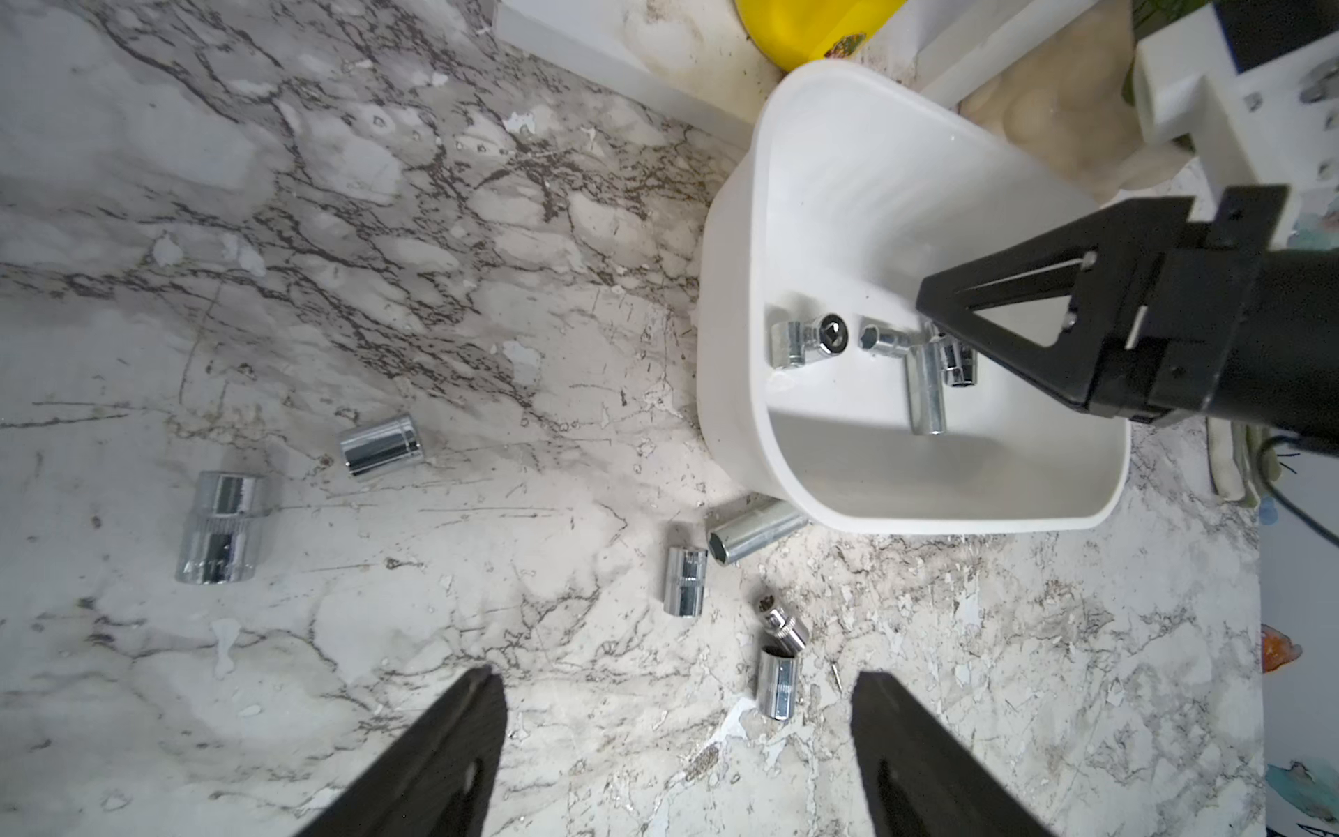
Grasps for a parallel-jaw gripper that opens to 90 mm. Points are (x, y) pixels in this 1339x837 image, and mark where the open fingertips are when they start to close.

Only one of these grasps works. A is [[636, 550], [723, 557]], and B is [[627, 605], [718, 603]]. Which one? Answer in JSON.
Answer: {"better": "B", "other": "blocked"}

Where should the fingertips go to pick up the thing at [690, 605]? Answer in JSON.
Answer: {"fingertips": [[637, 594], [715, 591]]}

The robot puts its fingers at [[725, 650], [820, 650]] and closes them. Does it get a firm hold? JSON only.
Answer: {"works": true}

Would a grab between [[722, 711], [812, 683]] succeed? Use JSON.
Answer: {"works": true}

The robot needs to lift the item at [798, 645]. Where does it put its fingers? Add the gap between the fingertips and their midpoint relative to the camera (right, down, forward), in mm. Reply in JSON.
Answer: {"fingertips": [[737, 654], [811, 644]], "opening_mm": 43, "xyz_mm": [48, 99, 224]}

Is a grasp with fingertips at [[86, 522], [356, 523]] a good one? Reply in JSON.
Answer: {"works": true}

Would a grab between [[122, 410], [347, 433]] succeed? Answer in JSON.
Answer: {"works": false, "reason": "misses"}

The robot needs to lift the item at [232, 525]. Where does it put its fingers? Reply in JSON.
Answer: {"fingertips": [[148, 525], [309, 520]]}

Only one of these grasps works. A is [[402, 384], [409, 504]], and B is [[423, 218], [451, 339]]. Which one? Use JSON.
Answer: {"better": "A", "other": "misses"}

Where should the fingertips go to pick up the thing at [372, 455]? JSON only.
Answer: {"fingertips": [[373, 388], [399, 504]]}

